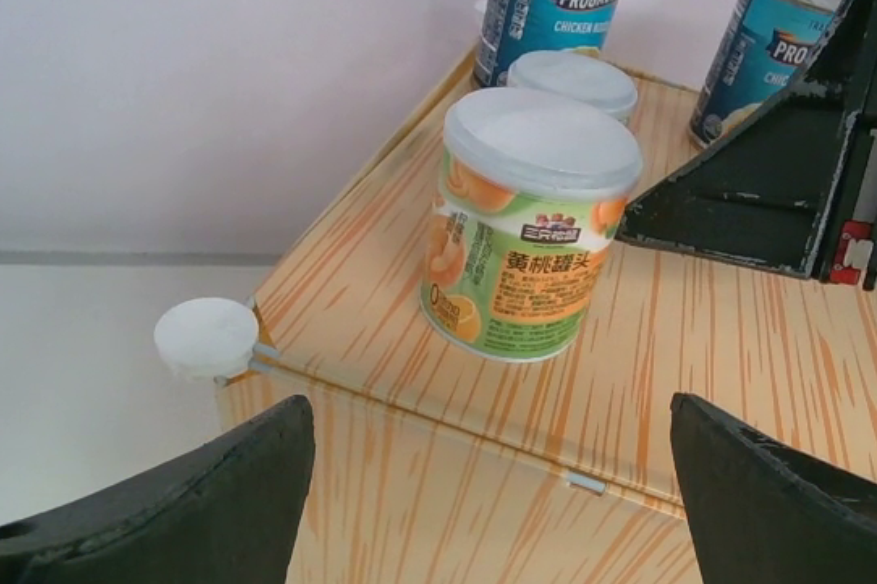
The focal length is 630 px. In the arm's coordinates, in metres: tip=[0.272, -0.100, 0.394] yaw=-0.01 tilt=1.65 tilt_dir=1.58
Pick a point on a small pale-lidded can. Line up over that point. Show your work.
Small pale-lidded can: at (539, 169)
Spot straight below the gripper: (445, 538)
Gap right in the picture ≈ 0.014 m
Gap up in the picture ≈ 0.098 m
Picture right, in the arm's axes = (cos(yaw), sin(yaw)) = (cos(-0.01), sin(-0.01)) = (1.000, -0.010)
Picture up, in the arm's axes = (-sin(yaw), cos(yaw)) = (0.010, 1.000)
Move = gap right × picture right + gap up × picture up = 0.014 × (1.000, -0.010) + 0.098 × (0.010, 1.000) = (0.015, 0.098) m
New position = tip + move = (0.272, -0.100) + (0.015, 0.098) = (0.287, -0.002) m
Length of the move = √(0.015² + 0.098²) = 0.099 m
Lined up before moving (within 0.02 m)? 0.099 ≥ 0.02, so no
